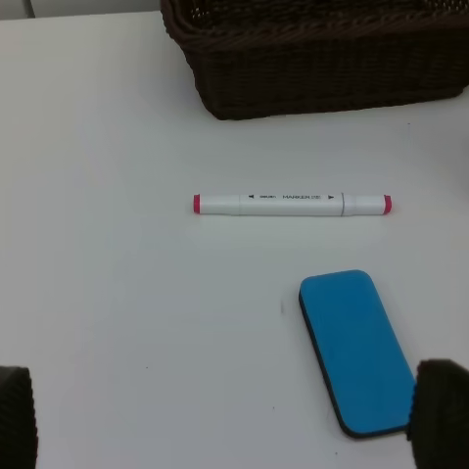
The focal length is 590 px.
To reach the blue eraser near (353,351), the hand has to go right.
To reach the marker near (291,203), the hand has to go right.
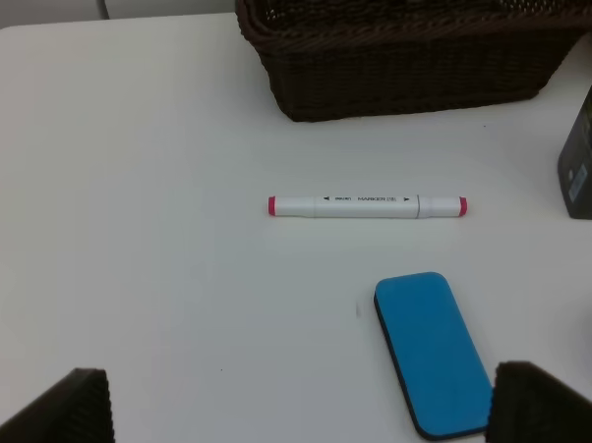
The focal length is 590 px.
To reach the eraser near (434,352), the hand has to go right.
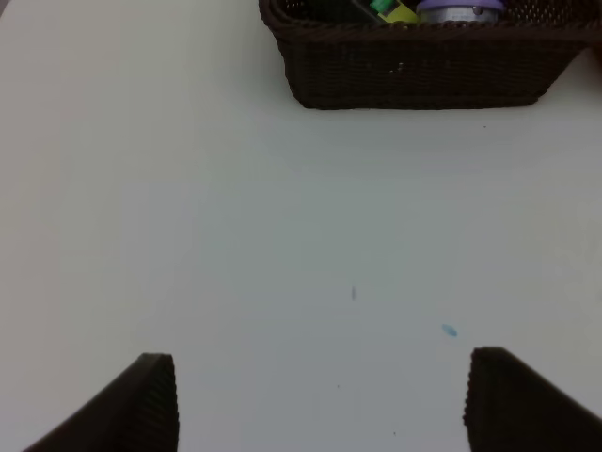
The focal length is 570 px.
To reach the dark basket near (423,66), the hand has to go right.
